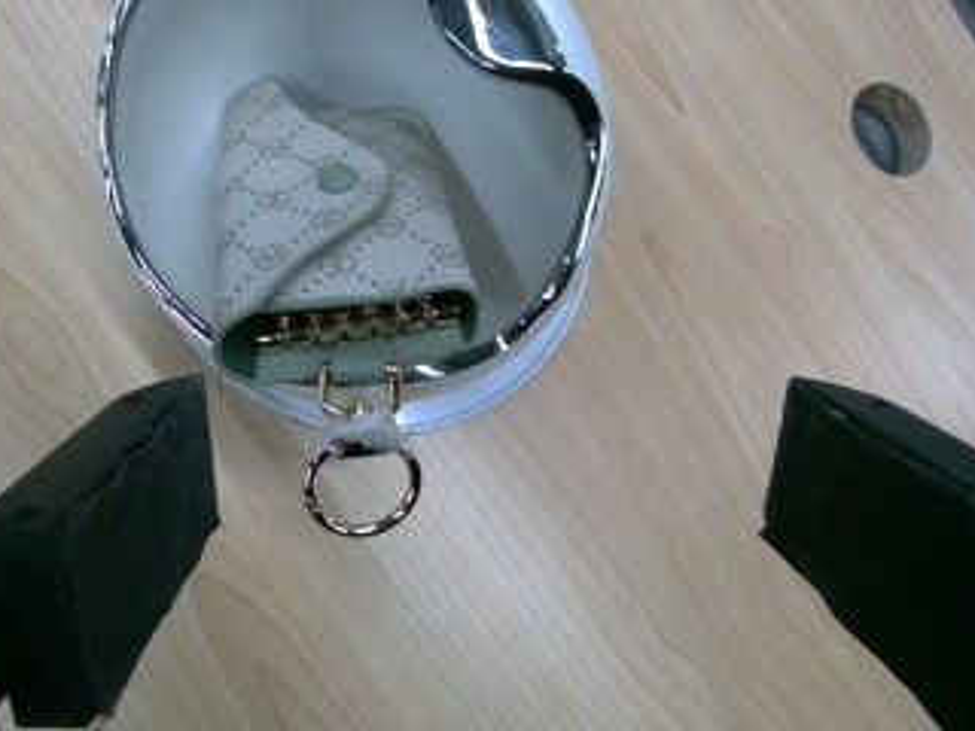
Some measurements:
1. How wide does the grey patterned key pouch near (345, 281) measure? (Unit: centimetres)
5.8 cm.
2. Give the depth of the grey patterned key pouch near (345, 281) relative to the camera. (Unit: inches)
6.1 in.
